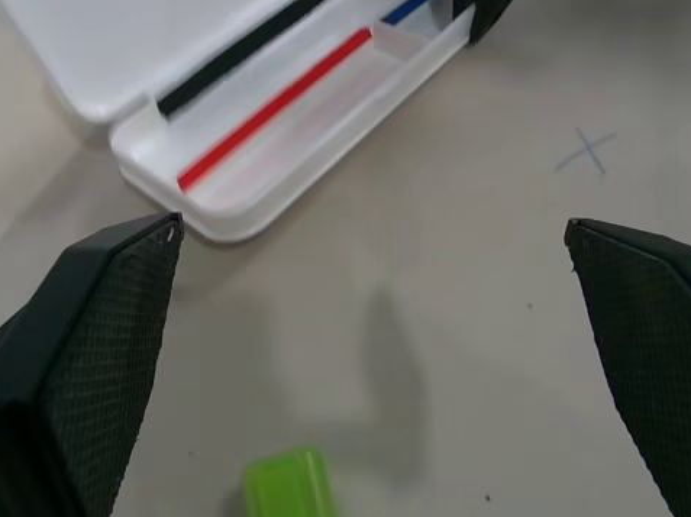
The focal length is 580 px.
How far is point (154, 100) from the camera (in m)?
0.264
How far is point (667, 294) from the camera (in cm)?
7.4
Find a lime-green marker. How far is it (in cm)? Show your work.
Location: (286, 487)
Opposite edges: (249, 508), (330, 494)
Span in the image = √((330 − 249)² + (508 − 494)²) = 82 px
Real span ≈ 2.3 cm
Depth = focal length × real span / span in the image = 580 × 2.3 / 82 = 16.3 cm
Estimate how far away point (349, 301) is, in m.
0.200
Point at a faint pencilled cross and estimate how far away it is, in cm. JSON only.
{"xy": [588, 149], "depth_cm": 21.9}
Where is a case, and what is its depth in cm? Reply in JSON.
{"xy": [196, 65], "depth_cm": 27.2}
